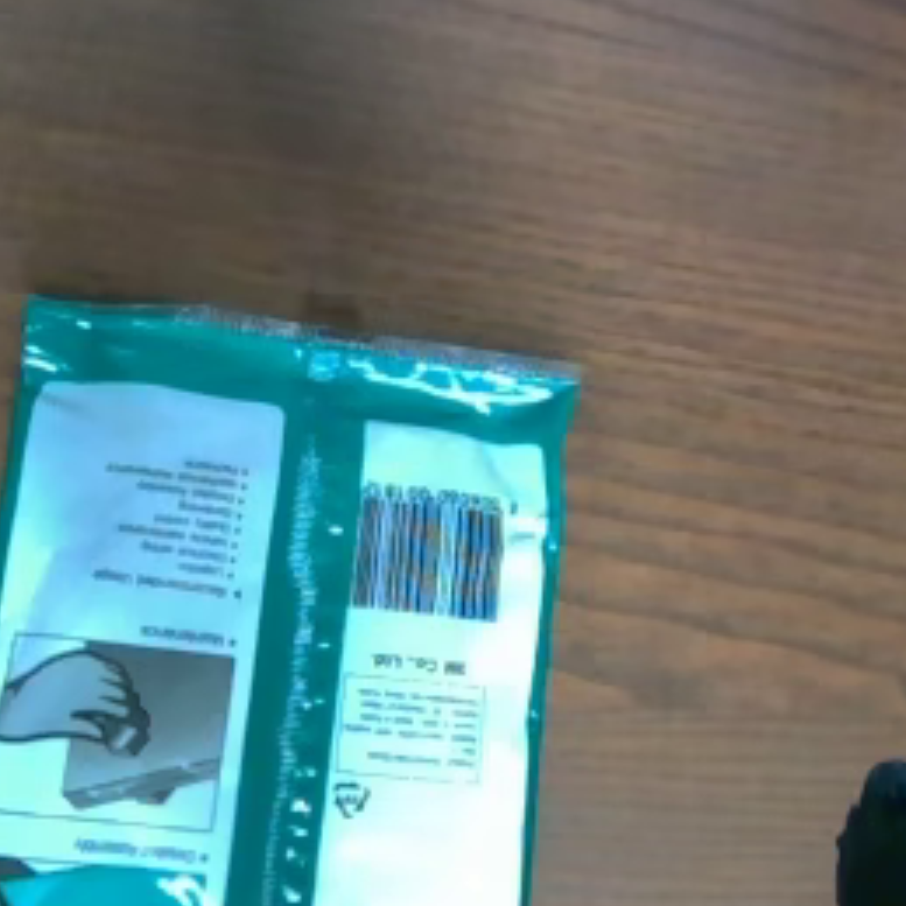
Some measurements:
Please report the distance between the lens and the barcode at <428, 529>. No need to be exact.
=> 28 cm
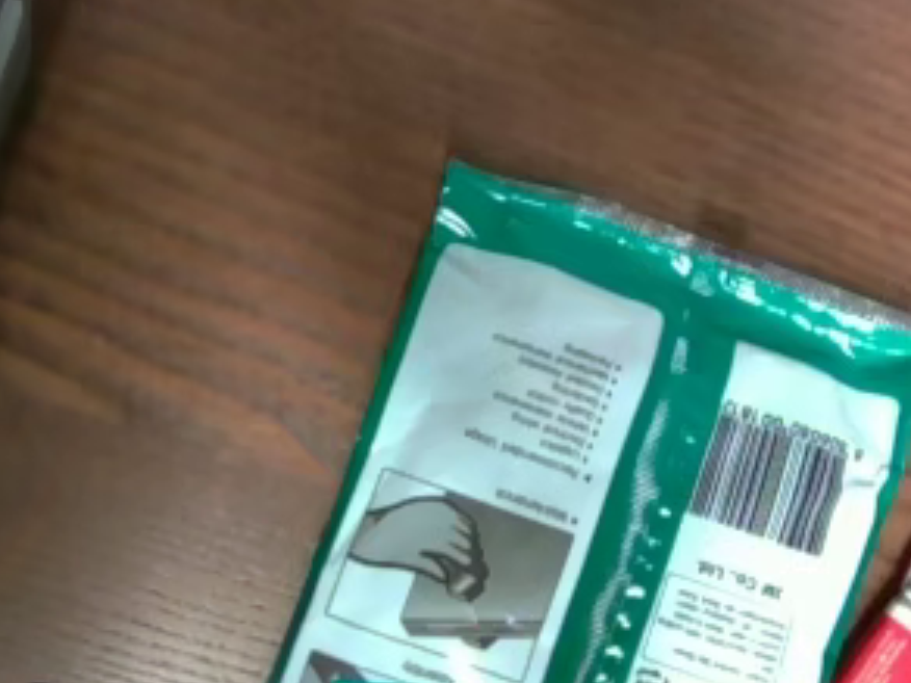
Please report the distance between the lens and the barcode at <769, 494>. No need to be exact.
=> 26 cm
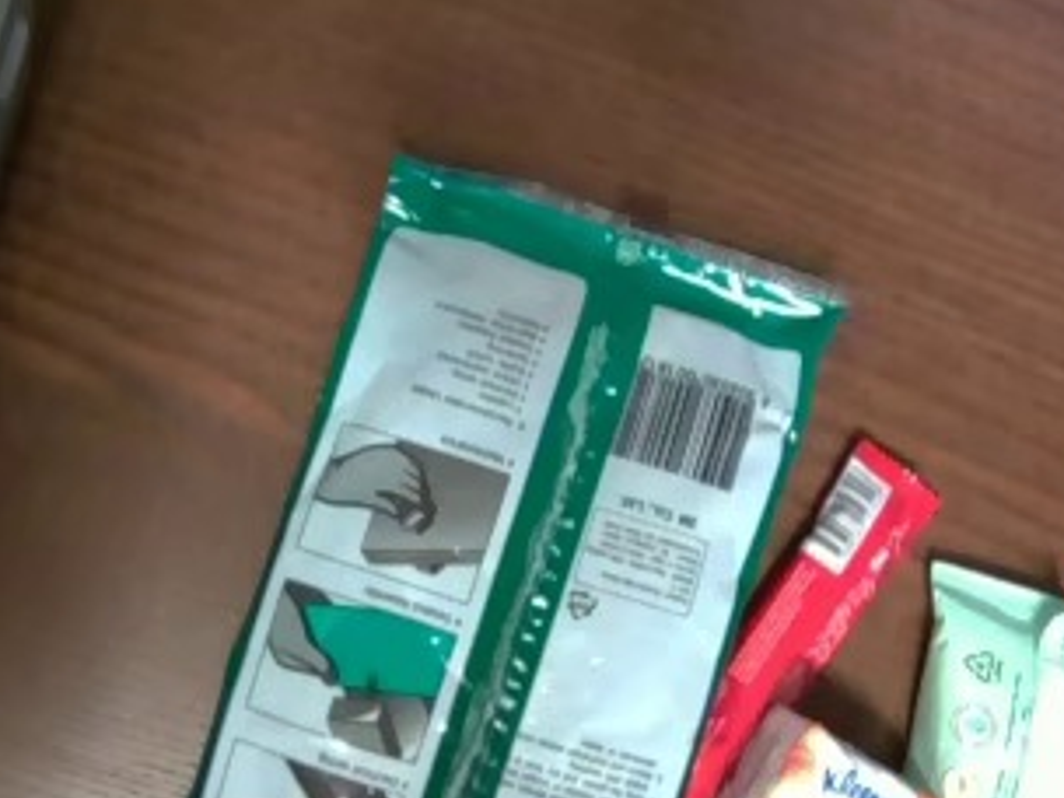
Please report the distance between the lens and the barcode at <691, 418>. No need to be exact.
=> 33 cm
